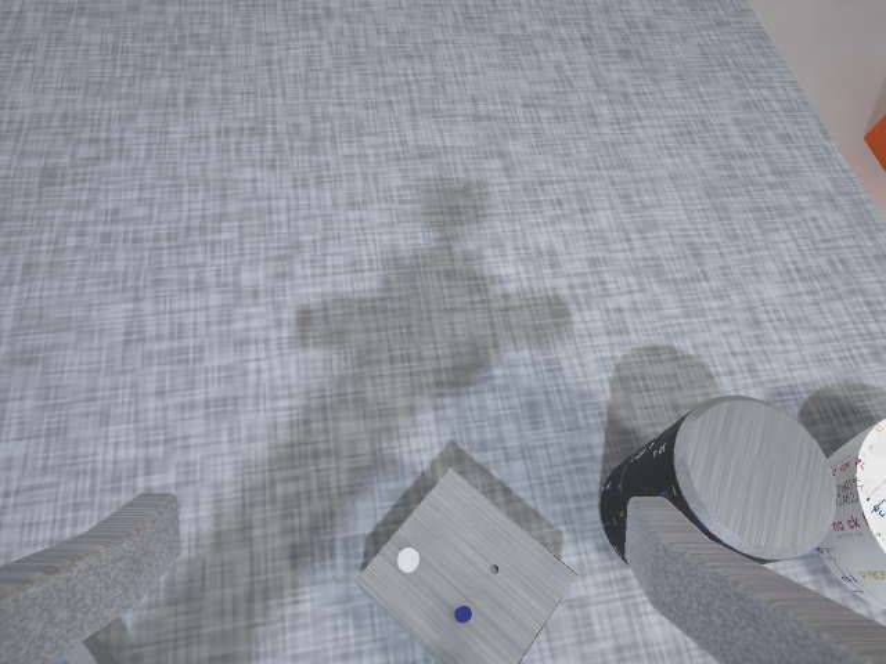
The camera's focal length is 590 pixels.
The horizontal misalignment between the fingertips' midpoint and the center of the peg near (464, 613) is 37 millimeters.
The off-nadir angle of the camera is 28°.
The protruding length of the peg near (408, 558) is 10 millimeters.
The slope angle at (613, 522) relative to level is 90°.
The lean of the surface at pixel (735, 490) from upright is 90°.
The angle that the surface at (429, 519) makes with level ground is 0°.
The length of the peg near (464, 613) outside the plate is 9 millimeters.
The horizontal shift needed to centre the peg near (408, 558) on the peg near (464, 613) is 36 millimeters.
